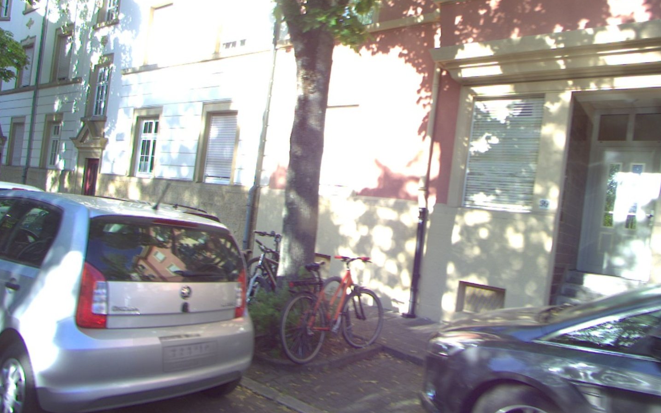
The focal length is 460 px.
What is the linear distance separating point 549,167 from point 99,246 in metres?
5.87

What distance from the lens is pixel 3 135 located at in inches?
822

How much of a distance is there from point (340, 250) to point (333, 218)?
617 millimetres

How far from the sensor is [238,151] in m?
10.9

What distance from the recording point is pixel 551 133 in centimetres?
652

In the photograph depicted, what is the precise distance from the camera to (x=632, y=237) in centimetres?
740

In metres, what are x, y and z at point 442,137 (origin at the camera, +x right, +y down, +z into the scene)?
(1.87, -1.11, 7.55)

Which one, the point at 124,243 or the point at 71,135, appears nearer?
the point at 124,243

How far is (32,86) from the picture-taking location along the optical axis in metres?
19.3

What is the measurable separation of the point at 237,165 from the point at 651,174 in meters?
8.34

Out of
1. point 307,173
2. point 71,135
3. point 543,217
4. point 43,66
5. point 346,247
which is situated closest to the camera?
point 307,173

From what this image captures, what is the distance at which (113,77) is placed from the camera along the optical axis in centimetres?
1517

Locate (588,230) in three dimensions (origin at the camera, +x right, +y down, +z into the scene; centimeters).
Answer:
(462, 41, 782)

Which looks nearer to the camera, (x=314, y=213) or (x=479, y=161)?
(x=314, y=213)

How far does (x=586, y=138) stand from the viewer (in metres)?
7.61

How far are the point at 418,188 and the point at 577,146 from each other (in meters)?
2.61

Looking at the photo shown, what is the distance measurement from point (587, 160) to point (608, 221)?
3.60ft

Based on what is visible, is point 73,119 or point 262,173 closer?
point 262,173

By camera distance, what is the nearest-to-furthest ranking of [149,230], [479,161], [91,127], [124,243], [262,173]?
[124,243] → [149,230] → [479,161] → [262,173] → [91,127]

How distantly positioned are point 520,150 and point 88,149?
13.8m

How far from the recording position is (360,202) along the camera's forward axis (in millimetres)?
8463

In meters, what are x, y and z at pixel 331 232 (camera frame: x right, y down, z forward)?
(0.04, 0.49, 8.85)

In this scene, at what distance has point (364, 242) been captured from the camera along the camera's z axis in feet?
27.5
